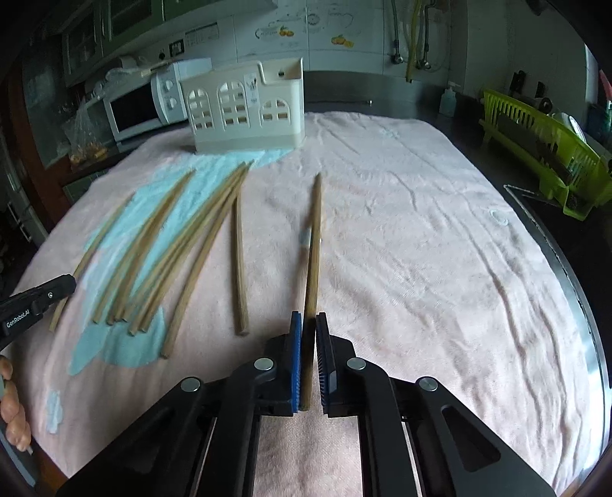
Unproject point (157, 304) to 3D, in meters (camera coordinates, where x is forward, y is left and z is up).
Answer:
(0.150, 0.111, -0.033)

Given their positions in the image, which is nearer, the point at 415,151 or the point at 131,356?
the point at 131,356

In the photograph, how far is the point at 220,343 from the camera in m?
0.13

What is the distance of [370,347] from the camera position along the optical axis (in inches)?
5.04

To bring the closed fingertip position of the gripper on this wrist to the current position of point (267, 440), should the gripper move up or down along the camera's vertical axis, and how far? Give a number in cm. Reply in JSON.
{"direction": "down", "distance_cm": 5.6}

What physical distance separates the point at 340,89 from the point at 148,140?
0.81 metres

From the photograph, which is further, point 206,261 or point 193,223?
point 193,223

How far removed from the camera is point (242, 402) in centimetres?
5.5

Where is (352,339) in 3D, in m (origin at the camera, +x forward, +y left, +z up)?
(0.133, -0.028, -0.047)

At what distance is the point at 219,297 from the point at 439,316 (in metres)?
0.15

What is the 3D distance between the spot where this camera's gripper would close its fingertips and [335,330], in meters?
0.02

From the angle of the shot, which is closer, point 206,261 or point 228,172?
point 206,261

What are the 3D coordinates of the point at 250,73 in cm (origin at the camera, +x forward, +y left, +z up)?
(24.2, 7.5, 25.6)

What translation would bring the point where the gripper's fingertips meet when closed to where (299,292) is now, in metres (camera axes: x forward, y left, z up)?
(0.028, 0.005, 0.015)

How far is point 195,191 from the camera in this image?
0.849 ft

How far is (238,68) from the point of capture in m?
0.23

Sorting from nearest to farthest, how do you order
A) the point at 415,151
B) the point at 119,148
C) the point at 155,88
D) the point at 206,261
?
the point at 206,261 < the point at 415,151 < the point at 155,88 < the point at 119,148

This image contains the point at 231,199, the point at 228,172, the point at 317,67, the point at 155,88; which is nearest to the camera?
the point at 231,199

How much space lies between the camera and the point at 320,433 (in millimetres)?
96

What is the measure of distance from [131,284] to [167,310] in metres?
0.05

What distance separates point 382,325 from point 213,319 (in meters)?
0.11

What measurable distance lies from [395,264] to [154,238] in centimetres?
22.5

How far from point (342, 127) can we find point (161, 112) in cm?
70.4

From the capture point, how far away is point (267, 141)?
32.3 centimetres

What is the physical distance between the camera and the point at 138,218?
9.20 inches

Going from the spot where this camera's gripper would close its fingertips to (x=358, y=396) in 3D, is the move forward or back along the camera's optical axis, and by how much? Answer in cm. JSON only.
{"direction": "back", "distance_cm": 6.6}

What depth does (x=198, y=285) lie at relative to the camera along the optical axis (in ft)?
0.54
